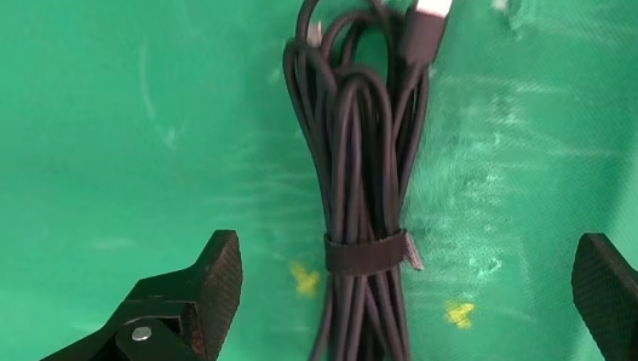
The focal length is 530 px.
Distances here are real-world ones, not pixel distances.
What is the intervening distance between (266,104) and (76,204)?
101 millimetres

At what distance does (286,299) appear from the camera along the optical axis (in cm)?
23.1

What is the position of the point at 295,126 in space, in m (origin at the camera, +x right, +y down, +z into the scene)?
(-0.008, -0.021, 0.212)

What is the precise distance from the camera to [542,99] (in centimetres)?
18.7

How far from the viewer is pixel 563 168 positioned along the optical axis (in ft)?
0.623

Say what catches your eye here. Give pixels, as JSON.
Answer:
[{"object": "data cable", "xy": [361, 160]}]

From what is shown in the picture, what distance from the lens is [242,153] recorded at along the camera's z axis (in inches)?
8.70

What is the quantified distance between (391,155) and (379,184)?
11mm

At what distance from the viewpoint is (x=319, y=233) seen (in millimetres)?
220

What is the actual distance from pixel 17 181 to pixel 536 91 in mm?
225

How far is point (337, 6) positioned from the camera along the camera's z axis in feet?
0.648

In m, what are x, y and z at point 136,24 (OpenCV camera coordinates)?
(-0.071, -0.061, 0.220)

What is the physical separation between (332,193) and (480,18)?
8.2cm

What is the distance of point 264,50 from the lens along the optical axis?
209mm

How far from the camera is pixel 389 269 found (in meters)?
0.190
